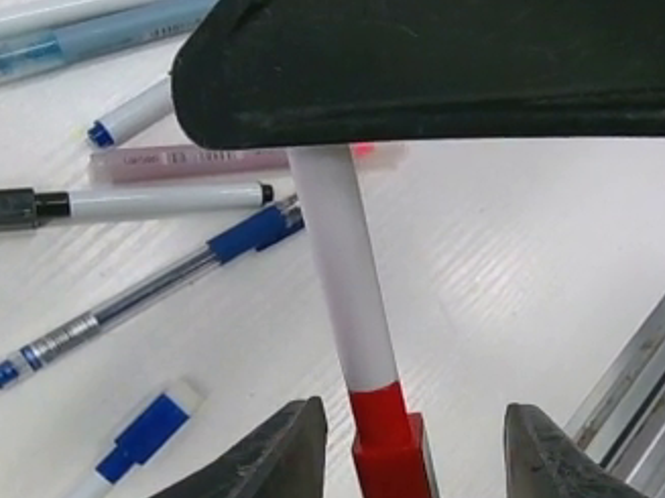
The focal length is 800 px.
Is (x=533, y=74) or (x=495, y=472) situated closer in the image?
(x=533, y=74)

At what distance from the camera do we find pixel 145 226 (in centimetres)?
29.9

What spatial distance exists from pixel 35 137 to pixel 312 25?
20.9 centimetres

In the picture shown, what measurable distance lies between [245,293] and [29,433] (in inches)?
3.42

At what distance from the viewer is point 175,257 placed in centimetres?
30.0

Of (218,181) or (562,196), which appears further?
(562,196)

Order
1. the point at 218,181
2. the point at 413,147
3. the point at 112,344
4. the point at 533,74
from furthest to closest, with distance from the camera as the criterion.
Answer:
1. the point at 413,147
2. the point at 218,181
3. the point at 112,344
4. the point at 533,74

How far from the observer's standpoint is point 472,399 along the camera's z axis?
12.85 inches

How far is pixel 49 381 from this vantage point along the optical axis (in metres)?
0.279

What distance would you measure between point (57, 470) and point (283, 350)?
0.286 feet

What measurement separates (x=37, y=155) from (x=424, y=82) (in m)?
0.216

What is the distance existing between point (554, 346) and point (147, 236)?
176 millimetres

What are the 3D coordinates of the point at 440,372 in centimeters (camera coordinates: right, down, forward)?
(4.5, 5.1, 32.4)

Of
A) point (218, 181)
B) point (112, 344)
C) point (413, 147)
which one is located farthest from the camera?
point (413, 147)

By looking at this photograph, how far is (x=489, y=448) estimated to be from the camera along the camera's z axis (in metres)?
0.325

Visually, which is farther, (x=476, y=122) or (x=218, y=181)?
(x=218, y=181)

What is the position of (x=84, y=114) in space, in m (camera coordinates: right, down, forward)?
(-0.086, -0.046, 0.299)

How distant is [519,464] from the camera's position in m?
0.113

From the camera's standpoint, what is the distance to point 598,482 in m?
0.094

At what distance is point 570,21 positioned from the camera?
0.102 meters

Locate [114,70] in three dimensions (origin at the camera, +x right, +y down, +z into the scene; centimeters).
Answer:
(-7.7, -6.3, 30.6)

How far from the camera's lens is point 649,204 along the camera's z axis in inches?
14.74

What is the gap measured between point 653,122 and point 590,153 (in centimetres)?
28.4
